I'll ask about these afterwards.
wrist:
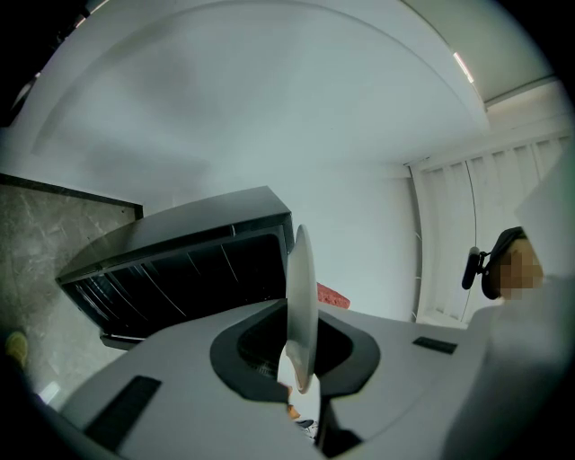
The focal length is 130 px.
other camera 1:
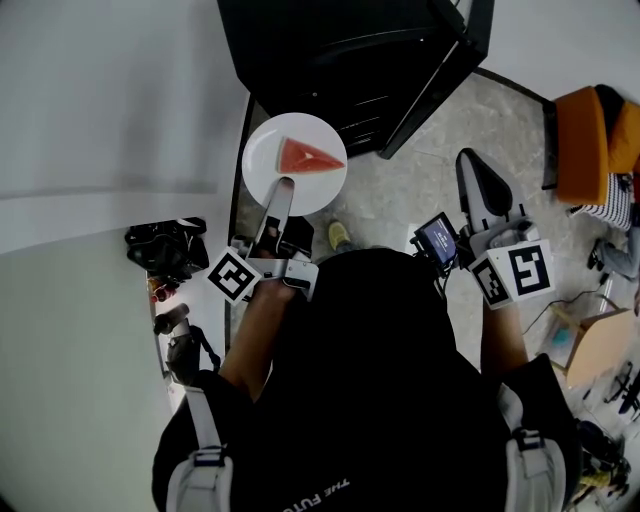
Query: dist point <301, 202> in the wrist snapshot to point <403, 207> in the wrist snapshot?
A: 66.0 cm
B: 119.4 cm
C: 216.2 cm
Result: B
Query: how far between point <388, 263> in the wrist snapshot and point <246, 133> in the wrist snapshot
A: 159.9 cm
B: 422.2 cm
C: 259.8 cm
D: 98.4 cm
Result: A
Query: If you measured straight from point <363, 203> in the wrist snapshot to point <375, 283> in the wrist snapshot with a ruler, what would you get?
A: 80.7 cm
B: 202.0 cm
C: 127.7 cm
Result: A
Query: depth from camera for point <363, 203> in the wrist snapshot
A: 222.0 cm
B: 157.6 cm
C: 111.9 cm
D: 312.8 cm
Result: C
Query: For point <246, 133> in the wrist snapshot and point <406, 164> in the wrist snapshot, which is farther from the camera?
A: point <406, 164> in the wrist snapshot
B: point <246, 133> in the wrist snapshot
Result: A
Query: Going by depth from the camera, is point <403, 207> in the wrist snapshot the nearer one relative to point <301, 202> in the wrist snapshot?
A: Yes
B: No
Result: B
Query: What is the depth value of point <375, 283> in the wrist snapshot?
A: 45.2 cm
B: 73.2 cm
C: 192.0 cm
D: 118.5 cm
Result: D
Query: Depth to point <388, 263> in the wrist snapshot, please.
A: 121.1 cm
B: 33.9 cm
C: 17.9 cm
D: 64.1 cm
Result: A
